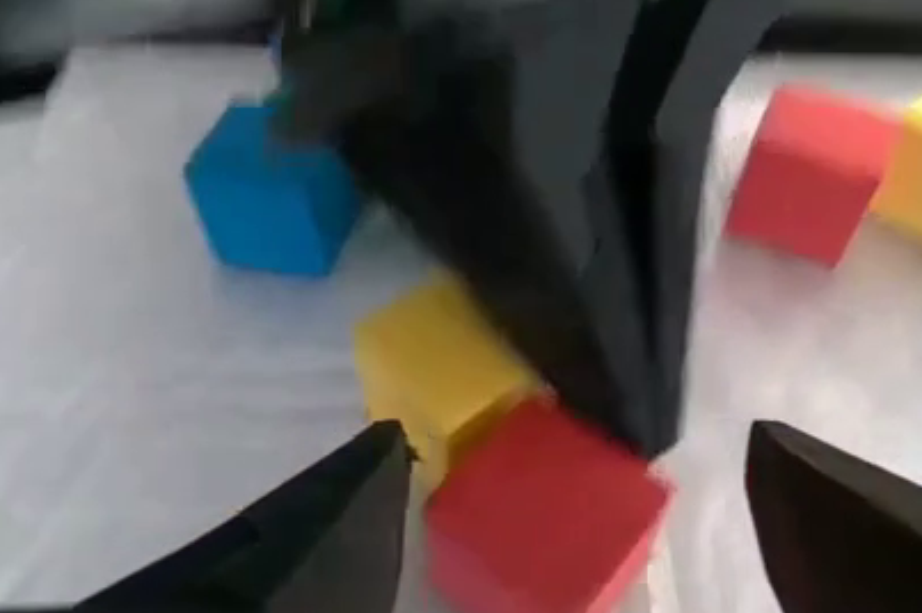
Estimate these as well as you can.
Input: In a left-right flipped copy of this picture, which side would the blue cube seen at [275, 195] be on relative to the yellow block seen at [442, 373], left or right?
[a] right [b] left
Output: a
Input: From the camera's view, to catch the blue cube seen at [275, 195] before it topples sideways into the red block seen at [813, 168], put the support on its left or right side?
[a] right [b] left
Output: a
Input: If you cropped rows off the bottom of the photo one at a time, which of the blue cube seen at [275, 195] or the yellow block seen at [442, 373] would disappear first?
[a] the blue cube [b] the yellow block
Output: b
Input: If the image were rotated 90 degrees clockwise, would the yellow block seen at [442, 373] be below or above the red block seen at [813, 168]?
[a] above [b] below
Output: a
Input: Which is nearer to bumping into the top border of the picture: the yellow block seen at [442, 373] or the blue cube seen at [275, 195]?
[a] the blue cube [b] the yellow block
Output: a
